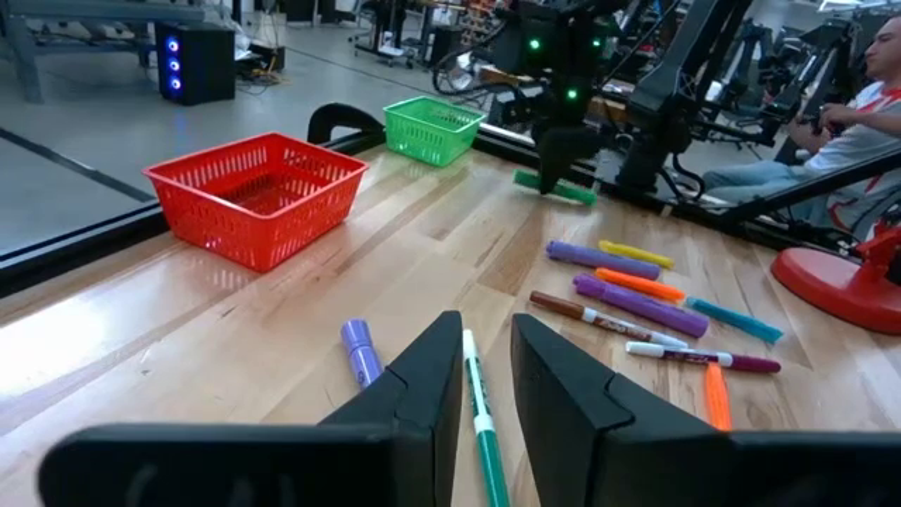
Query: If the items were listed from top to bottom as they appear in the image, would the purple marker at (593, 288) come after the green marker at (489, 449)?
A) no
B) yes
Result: A
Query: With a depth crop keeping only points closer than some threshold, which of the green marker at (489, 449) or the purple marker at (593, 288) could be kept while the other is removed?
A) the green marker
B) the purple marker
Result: A
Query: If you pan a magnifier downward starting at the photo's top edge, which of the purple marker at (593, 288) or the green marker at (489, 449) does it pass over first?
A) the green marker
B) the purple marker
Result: B
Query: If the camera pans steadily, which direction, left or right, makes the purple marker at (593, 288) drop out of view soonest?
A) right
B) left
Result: B
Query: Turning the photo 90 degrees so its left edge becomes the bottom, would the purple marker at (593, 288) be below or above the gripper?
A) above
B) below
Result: A
